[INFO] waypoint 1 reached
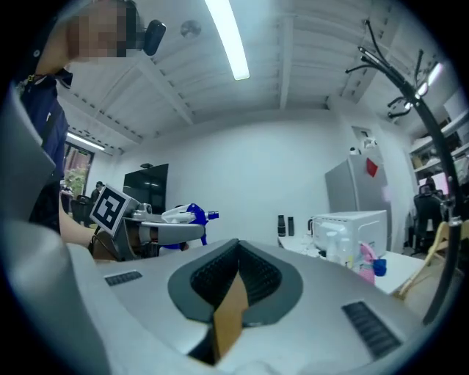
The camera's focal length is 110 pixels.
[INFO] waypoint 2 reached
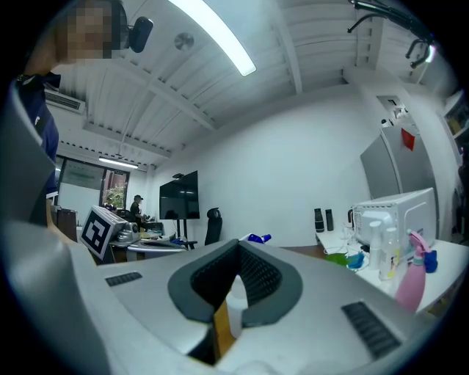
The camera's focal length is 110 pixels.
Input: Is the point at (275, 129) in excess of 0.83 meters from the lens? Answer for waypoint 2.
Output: yes
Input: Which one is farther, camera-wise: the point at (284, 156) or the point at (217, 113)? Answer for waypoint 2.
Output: the point at (217, 113)
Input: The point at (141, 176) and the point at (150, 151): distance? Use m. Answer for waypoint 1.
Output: 0.94 meters
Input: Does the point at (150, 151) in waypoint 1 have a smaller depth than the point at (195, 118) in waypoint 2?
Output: no
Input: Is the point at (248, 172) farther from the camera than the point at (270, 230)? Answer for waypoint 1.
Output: yes
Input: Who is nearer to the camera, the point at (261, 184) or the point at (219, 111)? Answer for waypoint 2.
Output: the point at (261, 184)
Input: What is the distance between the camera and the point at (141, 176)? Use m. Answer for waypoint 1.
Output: 1.47 meters
